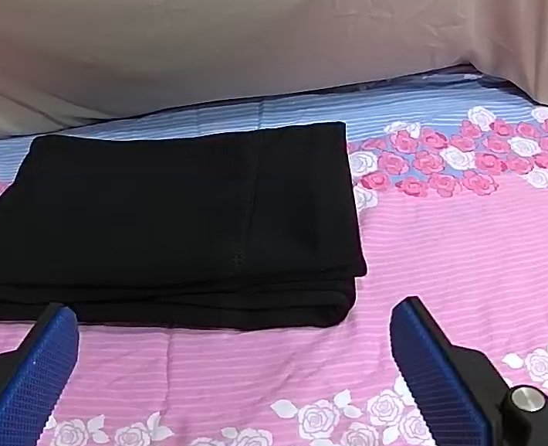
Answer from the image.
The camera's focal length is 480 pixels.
Compute the depth of the spot at [223, 50] in camera coordinates. Use centimeters.

38.3 centimetres

Which sits in front relative to the camera, the spot at [227, 347] or the spot at [529, 144]?

The spot at [227, 347]

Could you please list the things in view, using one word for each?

Clothing, bedsheet, drape, gripper

i need the depth for the pants near [166, 222]
Use centimeters.

32.6 centimetres

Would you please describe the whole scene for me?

A folded black garment lies on a patterned sheet with pink and blue striped areas and pink and white roses. A plain beige fabric hangs or drapes across the back. The two fingers of a gripper, dark with blue inner surfaces, reach in from the lower left and right edges.

